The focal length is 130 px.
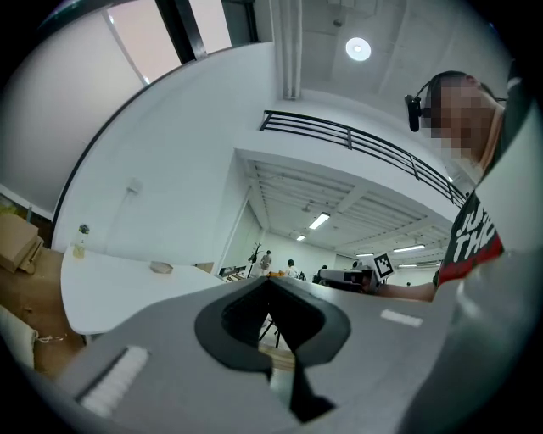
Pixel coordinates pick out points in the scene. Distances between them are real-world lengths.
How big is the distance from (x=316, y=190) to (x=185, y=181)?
2258 millimetres

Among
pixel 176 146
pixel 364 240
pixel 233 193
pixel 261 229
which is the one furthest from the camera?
pixel 261 229

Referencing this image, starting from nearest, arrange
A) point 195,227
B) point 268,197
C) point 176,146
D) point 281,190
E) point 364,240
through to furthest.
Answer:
point 176,146
point 195,227
point 281,190
point 268,197
point 364,240

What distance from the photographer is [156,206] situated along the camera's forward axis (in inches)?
32.35

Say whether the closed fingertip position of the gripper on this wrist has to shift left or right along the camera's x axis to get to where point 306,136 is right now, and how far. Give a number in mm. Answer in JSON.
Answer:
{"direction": "right", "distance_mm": 594}

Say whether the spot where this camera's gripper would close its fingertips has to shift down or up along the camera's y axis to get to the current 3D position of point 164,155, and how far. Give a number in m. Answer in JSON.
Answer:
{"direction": "up", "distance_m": 0.517}

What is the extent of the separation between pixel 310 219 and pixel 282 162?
2.836m

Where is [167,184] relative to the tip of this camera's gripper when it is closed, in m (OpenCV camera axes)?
(-0.860, -0.318, 0.762)

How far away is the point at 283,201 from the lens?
3482 millimetres

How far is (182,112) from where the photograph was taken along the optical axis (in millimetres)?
732

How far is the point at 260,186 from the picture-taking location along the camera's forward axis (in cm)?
309.6

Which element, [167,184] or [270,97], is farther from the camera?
[270,97]

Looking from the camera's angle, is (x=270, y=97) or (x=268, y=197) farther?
(x=268, y=197)

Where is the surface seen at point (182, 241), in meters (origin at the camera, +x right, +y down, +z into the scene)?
(-0.960, 0.270, 1.223)

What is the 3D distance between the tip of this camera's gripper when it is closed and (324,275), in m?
0.218

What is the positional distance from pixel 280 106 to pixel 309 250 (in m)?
6.137

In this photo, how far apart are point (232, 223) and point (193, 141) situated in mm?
1726

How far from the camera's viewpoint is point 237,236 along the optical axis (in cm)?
351.3

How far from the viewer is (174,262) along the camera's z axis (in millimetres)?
1144

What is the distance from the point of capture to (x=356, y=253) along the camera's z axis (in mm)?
6219

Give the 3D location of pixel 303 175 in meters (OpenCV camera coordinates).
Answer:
(0.585, -0.739, 2.233)

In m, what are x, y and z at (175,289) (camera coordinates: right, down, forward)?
(-0.593, 0.454, 0.620)

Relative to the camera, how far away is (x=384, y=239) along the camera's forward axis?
10.449ft

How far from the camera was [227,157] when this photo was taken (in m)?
1.600

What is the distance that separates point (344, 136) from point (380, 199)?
138.1 cm

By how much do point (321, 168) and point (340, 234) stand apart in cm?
387.4

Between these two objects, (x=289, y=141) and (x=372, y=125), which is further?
(x=372, y=125)
